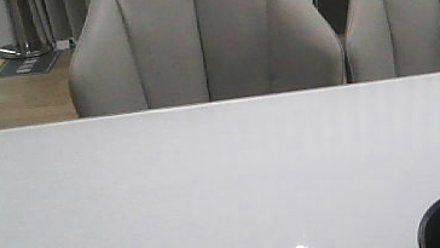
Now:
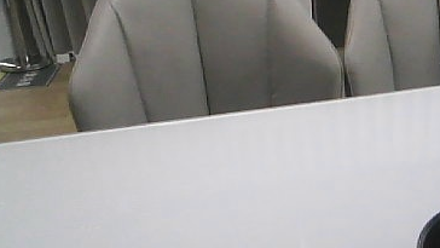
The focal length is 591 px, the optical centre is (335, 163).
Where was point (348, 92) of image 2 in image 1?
[349, 79]
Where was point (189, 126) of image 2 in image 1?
[189, 112]
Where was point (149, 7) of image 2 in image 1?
out of view
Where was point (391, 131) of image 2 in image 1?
[392, 117]
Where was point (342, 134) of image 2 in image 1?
[343, 121]
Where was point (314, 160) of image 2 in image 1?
[315, 146]
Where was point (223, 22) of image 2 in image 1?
[223, 8]
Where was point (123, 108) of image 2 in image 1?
[124, 94]
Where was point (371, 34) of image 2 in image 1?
[372, 20]
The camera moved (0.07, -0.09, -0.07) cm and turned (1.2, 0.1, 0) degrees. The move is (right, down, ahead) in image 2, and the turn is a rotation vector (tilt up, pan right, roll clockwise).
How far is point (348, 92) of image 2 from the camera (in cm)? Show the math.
Match in image 1: (349, 79)
Lens distortion: small
Without the rotation = (349, 79) rotated by (-1.2, -0.1, 0) degrees = (348, 92)
Disparity in x = 348 − 348 = 0 px, too small to triangulate
Estimated depth ≈ 116.7 cm
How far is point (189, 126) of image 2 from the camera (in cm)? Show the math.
Match in image 1: (189, 112)
Lens distortion: small
Without the rotation = (189, 112) rotated by (-1.2, -0.1, 0) degrees = (188, 124)
Disparity in y = 124 − 126 = -2 px, too small to triangulate
Estimated depth ≈ 87.4 cm
